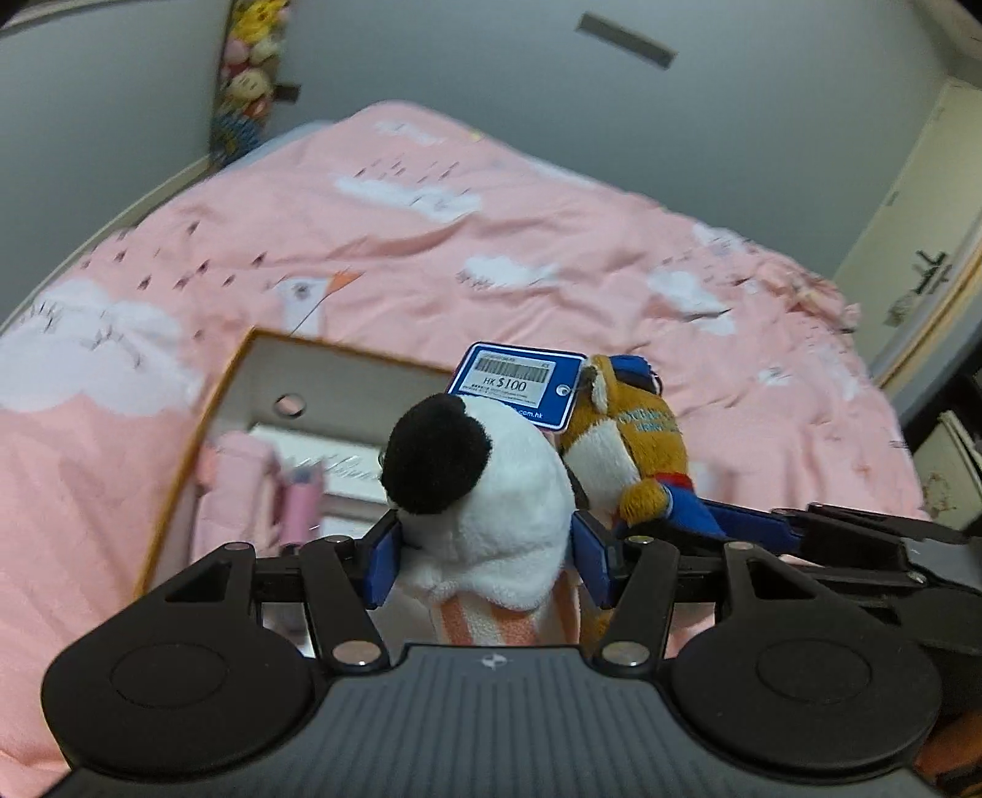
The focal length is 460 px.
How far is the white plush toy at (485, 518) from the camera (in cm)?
13.6
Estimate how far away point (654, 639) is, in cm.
6.3
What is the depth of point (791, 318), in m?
0.94
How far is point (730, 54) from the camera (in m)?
1.25
